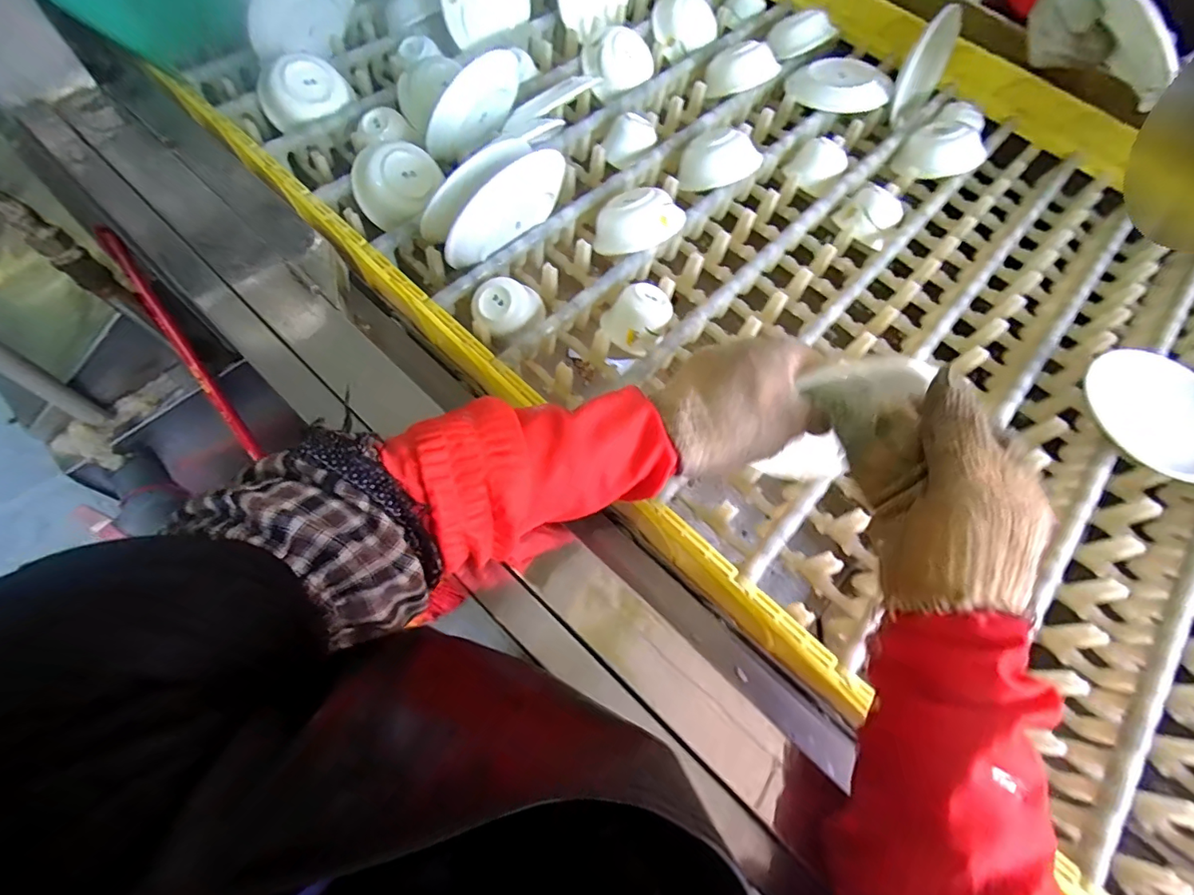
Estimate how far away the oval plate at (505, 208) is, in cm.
53.2
